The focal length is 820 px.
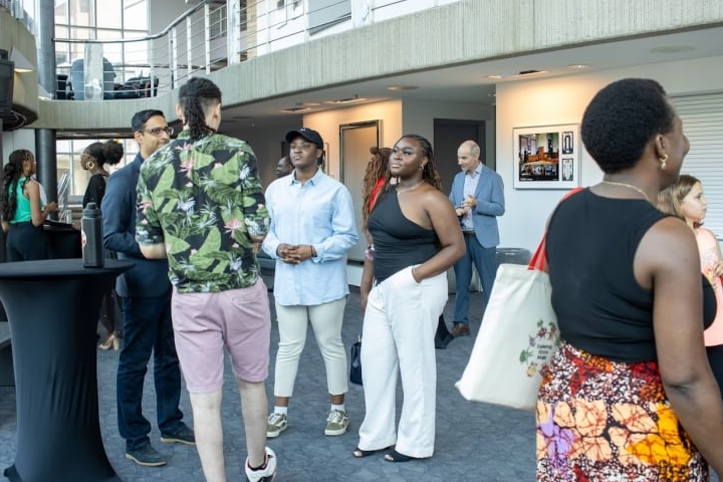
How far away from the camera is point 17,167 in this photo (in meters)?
7.55

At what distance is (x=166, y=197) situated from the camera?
11.3 ft

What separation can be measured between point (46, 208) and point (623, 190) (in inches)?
276

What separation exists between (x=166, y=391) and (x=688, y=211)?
2978 mm

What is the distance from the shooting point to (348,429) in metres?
5.11

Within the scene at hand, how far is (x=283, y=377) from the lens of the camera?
4.97 metres

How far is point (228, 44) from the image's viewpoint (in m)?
13.7

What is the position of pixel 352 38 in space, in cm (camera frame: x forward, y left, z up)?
(980, 10, 243)

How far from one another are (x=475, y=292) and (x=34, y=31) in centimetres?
1514

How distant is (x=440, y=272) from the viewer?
439cm

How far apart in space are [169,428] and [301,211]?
150cm

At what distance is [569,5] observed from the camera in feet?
23.5

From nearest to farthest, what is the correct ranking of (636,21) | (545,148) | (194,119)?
(194,119), (636,21), (545,148)

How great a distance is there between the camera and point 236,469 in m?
4.39

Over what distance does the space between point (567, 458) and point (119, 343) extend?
6.54m

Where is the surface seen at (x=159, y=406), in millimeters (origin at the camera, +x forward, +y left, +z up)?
(4750, 1177, -961)

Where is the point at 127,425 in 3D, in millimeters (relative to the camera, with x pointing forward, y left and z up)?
(4442, 1275, -1002)

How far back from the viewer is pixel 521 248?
1025cm

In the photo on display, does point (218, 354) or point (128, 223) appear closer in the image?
point (218, 354)

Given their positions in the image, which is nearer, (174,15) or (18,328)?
(18,328)

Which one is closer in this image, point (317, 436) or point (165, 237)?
point (165, 237)

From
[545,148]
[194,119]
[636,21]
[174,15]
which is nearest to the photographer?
[194,119]

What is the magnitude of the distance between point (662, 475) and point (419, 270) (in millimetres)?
2614
